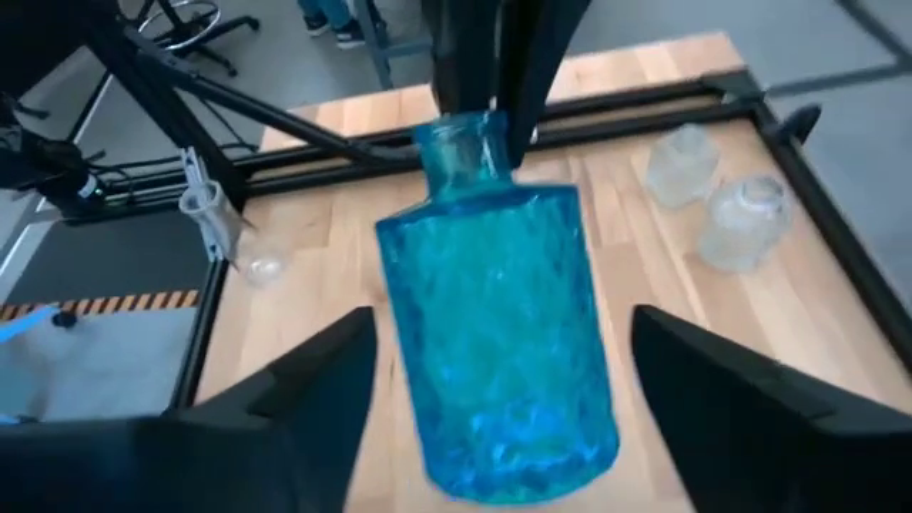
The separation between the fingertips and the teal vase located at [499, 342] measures 0.3 in.
